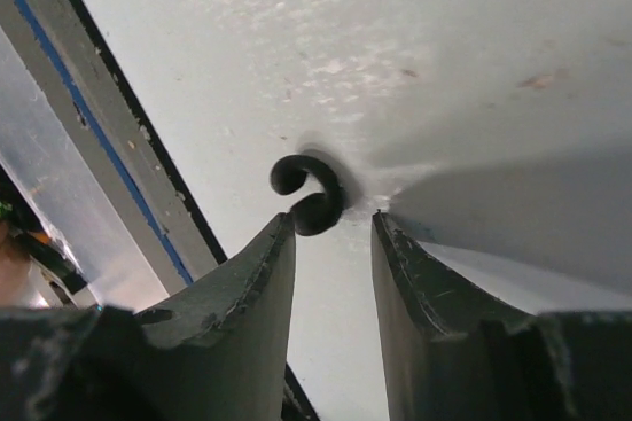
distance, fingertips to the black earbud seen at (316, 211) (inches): 0.4
